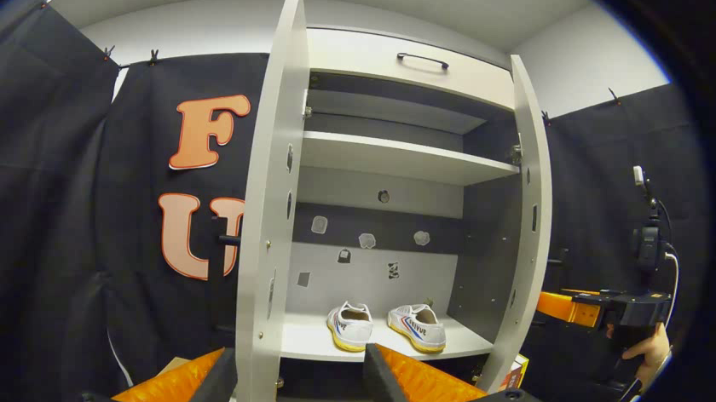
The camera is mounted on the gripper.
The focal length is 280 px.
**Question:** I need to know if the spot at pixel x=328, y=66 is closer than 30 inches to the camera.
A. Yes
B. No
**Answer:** A. Yes

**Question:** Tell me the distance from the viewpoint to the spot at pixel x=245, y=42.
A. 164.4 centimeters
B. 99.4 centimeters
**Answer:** B. 99.4 centimeters

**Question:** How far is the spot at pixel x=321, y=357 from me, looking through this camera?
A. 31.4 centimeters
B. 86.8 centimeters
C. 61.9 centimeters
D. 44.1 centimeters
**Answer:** D. 44.1 centimeters

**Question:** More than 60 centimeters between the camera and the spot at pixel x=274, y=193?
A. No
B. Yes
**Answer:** A. No

